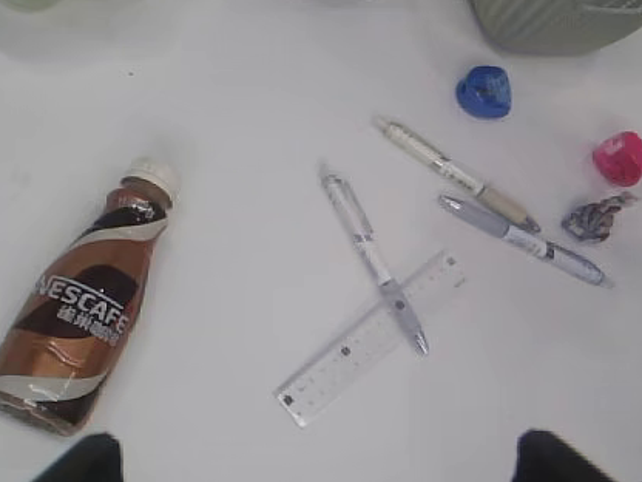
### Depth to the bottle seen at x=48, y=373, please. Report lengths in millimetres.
382 millimetres, roughly.

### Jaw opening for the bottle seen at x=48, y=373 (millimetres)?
It's about 53 millimetres across.

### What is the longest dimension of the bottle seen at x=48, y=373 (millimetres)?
Estimated 162 millimetres.

